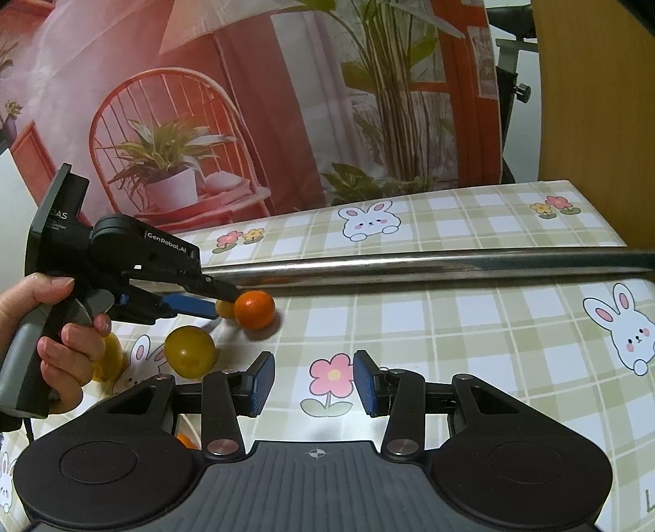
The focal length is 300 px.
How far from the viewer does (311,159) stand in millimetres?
597

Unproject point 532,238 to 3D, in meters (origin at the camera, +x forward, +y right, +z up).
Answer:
(0.280, 0.246, 0.055)

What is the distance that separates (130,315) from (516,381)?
334 millimetres

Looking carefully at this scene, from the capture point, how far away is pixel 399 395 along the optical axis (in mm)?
80

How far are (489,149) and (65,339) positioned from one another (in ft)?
2.405

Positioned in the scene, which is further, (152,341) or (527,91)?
(527,91)

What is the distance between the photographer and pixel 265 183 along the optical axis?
64.1 cm

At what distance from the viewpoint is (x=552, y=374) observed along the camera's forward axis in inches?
6.81

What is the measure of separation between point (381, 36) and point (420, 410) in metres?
0.592

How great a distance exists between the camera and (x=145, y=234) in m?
0.207

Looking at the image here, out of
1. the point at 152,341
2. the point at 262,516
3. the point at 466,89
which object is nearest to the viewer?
the point at 262,516

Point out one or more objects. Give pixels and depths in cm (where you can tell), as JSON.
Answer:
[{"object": "brown fruit", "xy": [224, 308], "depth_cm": 29.5}, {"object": "long shiny steel bar", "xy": [409, 266], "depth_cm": 26.7}, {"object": "yellow-green fruit", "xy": [190, 351], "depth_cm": 24.6}, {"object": "mandarin", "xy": [255, 310], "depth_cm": 27.9}, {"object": "lemon", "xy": [109, 360]}]

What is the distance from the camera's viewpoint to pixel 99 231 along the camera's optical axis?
0.182 metres

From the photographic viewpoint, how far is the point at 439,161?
55.9 cm

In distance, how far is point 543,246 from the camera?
0.876 ft

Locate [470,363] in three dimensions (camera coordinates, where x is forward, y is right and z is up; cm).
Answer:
(20.7, 11.8, -5.9)

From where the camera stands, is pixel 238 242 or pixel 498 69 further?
pixel 498 69

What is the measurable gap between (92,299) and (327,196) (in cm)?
54.0
